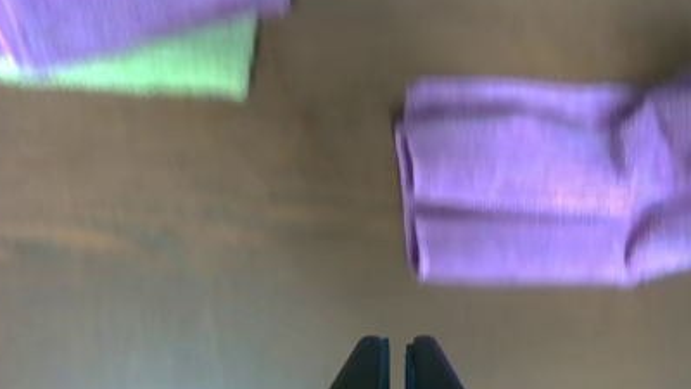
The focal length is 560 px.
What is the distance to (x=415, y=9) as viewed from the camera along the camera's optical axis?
36.6 centimetres

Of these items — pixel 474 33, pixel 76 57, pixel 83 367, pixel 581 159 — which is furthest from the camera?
pixel 474 33

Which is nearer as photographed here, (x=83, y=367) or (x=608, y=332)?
(x=83, y=367)

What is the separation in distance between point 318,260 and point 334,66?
0.120m

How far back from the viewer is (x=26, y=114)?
32.1cm

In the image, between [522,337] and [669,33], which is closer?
[522,337]

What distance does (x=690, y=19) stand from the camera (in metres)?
0.395

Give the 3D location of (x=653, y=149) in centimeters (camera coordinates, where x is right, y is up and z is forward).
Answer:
(18.8, 2.7, 32.6)

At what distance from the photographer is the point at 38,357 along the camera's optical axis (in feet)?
0.977

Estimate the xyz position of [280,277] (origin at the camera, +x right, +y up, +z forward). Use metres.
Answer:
(-0.035, -0.046, 0.320)

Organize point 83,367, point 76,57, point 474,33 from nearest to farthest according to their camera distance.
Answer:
point 76,57, point 83,367, point 474,33

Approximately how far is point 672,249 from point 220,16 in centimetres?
29.8

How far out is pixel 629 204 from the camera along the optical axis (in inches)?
12.66

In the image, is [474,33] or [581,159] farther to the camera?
[474,33]

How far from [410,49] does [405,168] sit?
84mm

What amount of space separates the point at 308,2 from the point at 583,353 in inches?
10.88

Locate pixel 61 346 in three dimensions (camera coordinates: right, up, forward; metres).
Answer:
(-0.143, -0.076, 0.300)

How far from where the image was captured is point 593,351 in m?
0.333

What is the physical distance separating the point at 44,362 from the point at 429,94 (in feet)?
0.843

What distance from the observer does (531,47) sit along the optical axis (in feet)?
1.218

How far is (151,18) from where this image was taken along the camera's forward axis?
0.893ft

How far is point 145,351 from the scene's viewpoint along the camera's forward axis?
0.998 feet

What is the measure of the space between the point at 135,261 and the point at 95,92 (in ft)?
0.327
